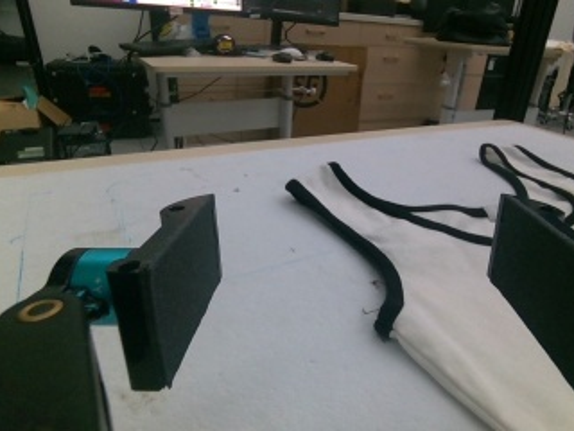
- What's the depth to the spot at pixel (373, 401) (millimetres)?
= 152
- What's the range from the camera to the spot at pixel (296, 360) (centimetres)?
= 17.1
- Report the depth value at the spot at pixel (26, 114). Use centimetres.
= 163.9
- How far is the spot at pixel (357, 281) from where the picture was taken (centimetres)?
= 22.2
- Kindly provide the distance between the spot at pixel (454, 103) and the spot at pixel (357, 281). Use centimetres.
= 214.3
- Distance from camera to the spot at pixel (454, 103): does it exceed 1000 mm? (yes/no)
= yes
